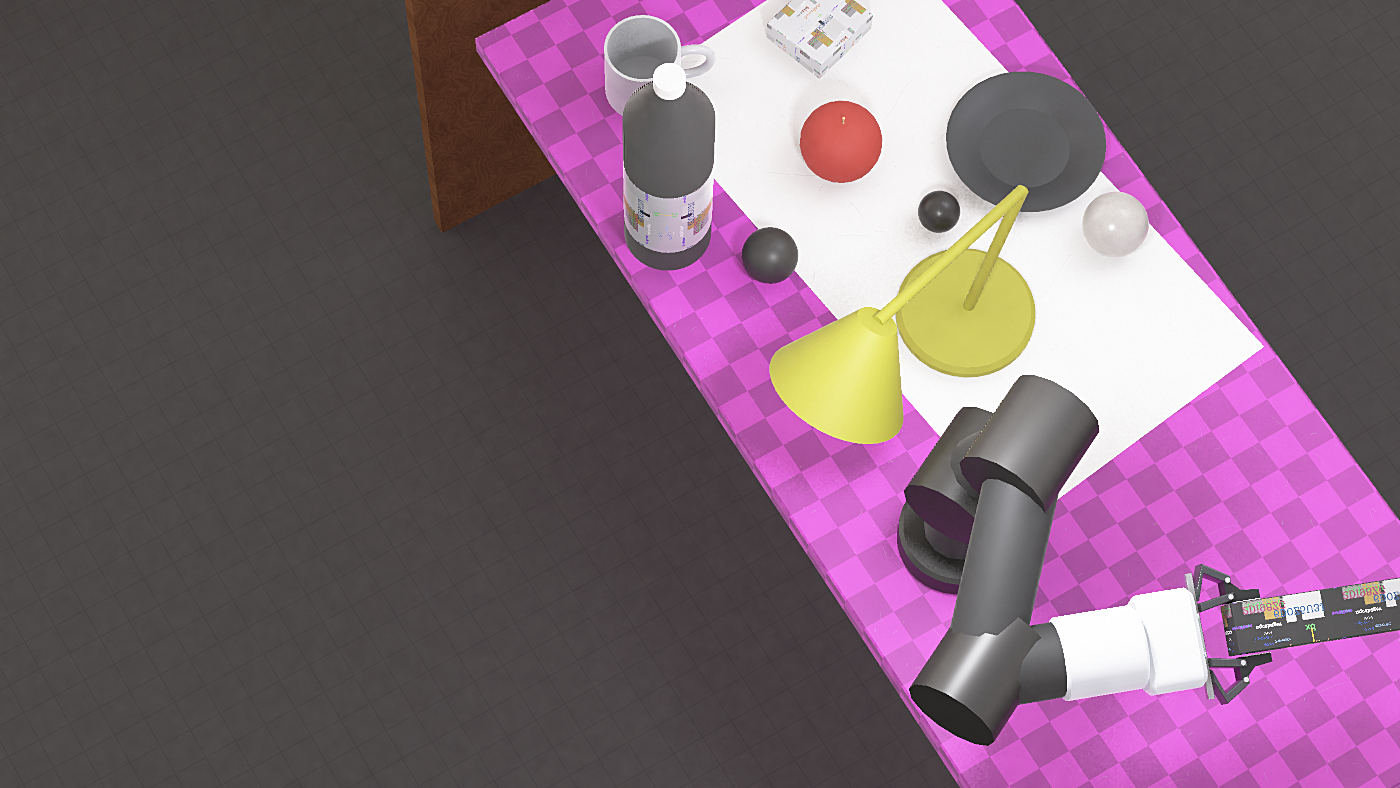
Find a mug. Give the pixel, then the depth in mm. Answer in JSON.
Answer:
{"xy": [643, 55], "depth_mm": 3295}

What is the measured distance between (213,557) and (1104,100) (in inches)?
49.47

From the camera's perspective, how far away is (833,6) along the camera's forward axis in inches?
129.68

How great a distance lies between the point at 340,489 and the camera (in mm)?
3807

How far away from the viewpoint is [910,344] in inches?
124.14

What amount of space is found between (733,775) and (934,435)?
2.286 feet

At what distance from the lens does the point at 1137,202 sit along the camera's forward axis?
3.174 metres

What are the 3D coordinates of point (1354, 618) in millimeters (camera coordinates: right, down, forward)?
(578, 198, 2816)

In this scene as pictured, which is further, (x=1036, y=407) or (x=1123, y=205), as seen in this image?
(x=1123, y=205)

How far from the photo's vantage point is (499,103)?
375.1 cm

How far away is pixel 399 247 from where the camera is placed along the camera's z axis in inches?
155.16

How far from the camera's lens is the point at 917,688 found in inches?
109.27

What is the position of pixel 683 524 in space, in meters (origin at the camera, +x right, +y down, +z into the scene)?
(-0.020, 0.155, 3.795)

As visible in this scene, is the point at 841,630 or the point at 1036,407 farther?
the point at 841,630

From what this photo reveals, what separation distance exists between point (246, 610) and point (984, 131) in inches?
42.78

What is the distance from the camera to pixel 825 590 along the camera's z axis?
12.346 feet

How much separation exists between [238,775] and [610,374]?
66.1 centimetres

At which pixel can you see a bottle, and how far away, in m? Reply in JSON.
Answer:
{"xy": [668, 170], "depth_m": 3.006}

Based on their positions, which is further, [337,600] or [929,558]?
[337,600]
